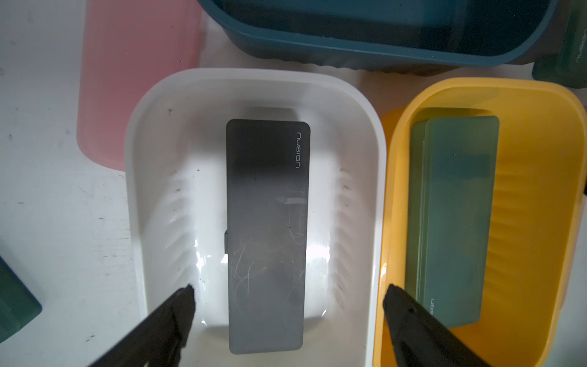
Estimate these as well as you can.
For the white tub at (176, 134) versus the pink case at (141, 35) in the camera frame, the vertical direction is down.
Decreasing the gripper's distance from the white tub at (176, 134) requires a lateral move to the left.
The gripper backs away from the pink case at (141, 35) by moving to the right.
